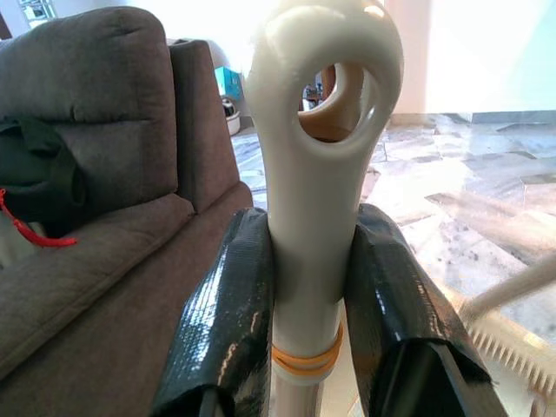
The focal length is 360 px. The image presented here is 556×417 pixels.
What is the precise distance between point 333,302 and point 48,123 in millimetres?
994

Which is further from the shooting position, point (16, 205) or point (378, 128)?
point (16, 205)

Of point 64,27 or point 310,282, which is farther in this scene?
point 64,27

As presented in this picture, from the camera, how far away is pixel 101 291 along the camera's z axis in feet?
2.08

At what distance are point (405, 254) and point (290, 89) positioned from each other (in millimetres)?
45

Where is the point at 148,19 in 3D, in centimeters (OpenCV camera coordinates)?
(-29.4, -42.0, 78.4)

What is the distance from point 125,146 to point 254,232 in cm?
80.5

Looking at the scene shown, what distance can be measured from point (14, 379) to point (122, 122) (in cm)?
52.1

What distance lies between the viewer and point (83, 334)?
0.60 meters

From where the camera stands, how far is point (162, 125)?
0.81 meters

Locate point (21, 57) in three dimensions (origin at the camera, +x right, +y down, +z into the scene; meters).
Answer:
(-0.612, -0.355, 0.833)

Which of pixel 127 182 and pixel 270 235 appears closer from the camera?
pixel 270 235

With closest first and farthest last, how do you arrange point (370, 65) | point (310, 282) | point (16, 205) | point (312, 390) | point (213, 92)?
point (370, 65)
point (310, 282)
point (312, 390)
point (16, 205)
point (213, 92)

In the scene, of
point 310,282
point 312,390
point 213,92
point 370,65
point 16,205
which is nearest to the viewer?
point 370,65

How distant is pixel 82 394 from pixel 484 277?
1188 millimetres

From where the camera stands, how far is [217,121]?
2.971ft

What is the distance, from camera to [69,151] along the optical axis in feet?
2.53

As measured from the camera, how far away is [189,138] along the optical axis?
85.7 centimetres

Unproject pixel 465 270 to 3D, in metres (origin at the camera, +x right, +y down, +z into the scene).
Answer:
(0.644, 0.218, 1.240)

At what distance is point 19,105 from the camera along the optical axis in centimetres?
87.1

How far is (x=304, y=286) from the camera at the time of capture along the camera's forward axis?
0.276 ft

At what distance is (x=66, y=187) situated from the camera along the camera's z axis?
2.391ft

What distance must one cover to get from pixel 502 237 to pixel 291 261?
5.056ft
